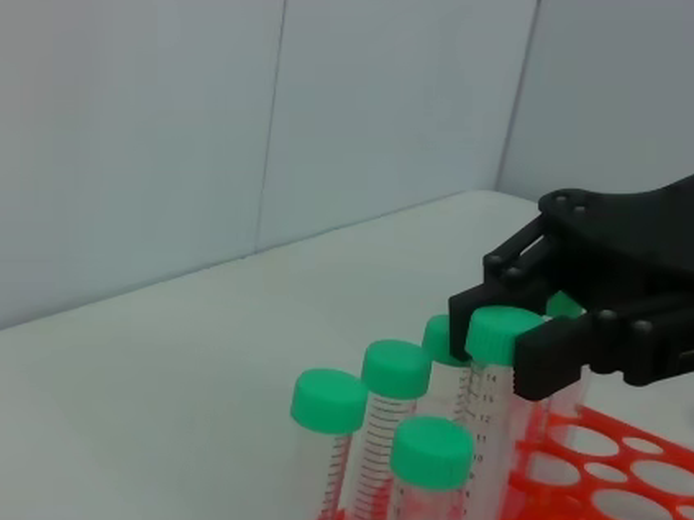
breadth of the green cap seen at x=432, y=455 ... 20 mm
